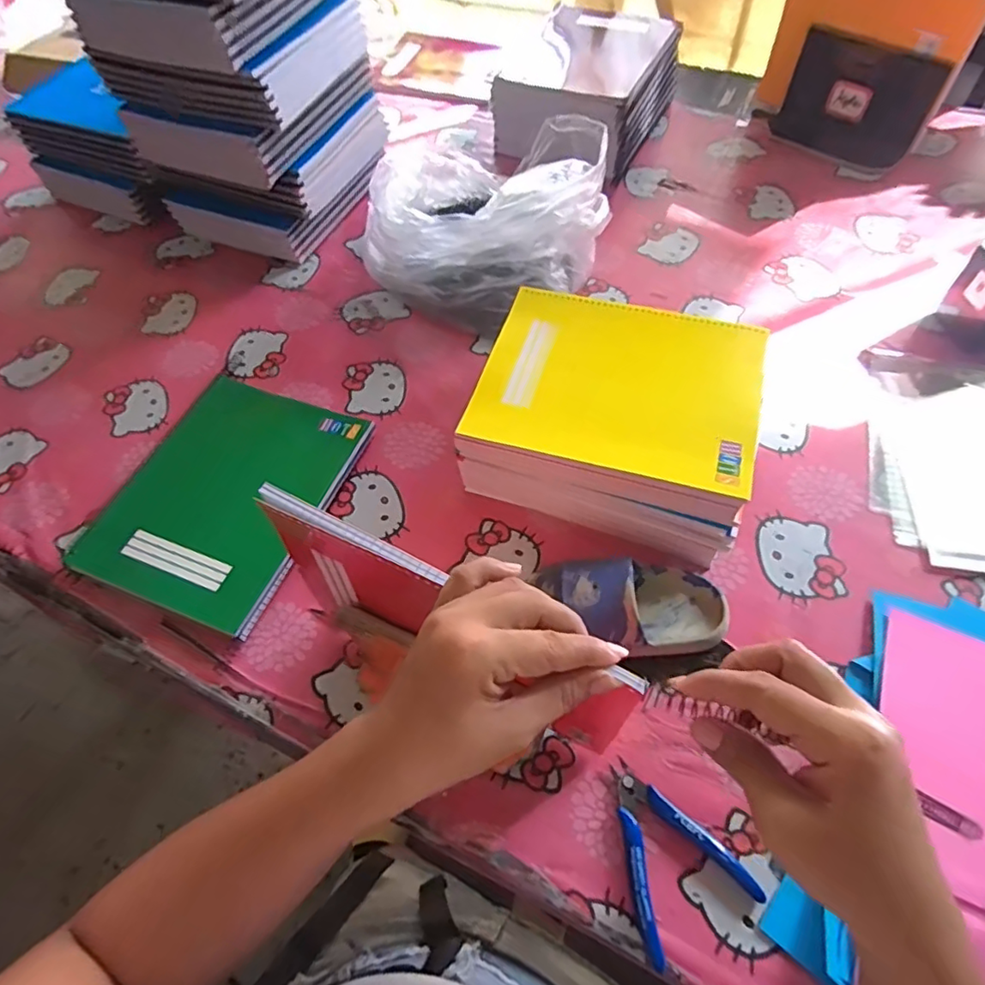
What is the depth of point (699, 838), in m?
0.410
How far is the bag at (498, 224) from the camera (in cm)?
71.3
